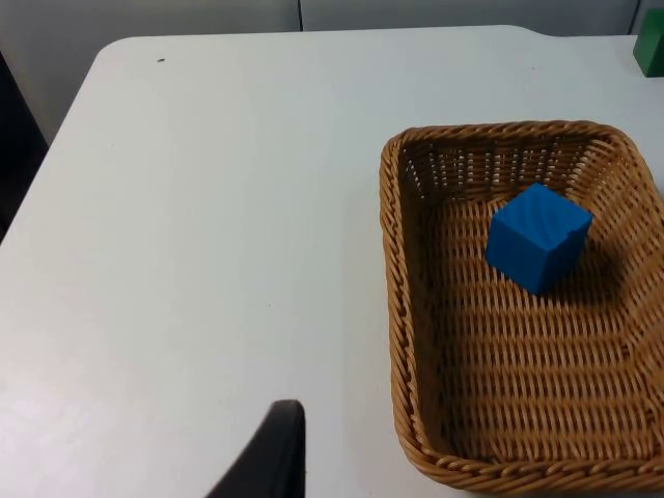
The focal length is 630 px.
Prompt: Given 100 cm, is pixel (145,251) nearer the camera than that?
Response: Yes.

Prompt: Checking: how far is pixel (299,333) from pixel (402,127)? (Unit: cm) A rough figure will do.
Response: Approximately 26 cm.

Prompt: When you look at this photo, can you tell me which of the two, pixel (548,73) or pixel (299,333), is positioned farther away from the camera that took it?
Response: Pixel (548,73).

